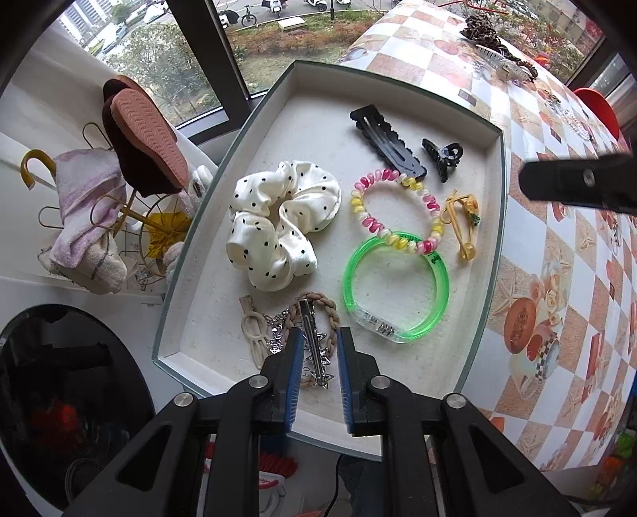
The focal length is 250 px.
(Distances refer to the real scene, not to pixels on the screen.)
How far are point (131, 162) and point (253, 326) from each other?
34.9 centimetres

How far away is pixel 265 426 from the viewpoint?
64mm

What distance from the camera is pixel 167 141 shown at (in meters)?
0.32

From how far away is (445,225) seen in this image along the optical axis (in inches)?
7.00

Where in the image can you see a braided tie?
[316,306]

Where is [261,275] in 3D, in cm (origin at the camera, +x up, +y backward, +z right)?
(-0.2, -13.8, -3.4)

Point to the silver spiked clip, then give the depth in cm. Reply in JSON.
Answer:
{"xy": [313, 346], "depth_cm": 16.5}

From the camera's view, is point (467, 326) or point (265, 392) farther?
point (467, 326)

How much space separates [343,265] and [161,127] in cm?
39.4

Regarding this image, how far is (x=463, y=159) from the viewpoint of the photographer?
0.610 ft

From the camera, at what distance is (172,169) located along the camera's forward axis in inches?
13.60

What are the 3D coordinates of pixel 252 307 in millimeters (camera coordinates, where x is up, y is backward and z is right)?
(-26, -172, -50)

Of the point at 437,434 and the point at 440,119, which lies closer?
the point at 437,434

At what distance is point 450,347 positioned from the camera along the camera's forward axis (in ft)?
0.54

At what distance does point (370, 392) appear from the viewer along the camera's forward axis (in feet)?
0.25

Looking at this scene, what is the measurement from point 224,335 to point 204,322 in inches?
0.83

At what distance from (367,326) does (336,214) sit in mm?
84

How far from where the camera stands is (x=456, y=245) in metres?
0.18

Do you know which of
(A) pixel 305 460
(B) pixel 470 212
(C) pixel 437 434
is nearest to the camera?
(C) pixel 437 434
